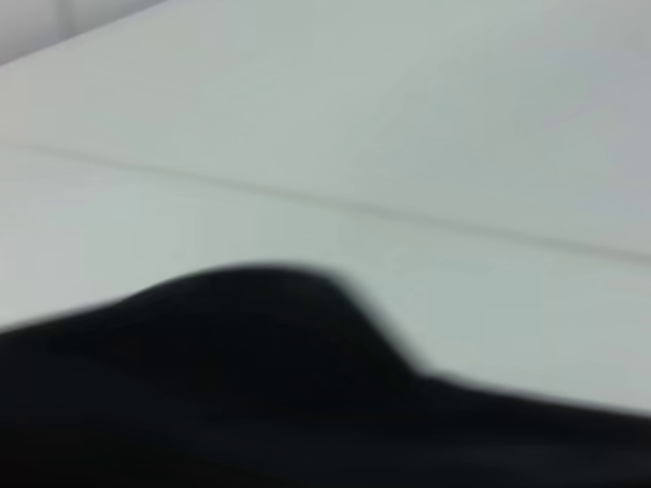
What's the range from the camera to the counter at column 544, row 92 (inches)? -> 22.4 inches
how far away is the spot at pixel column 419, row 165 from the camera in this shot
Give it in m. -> 0.505 meters
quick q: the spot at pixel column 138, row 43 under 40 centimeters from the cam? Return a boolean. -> false
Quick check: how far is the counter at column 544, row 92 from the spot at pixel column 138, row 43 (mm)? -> 352 millimeters
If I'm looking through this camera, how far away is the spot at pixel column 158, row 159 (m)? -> 0.569 meters
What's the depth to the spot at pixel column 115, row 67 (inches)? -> 29.7 inches
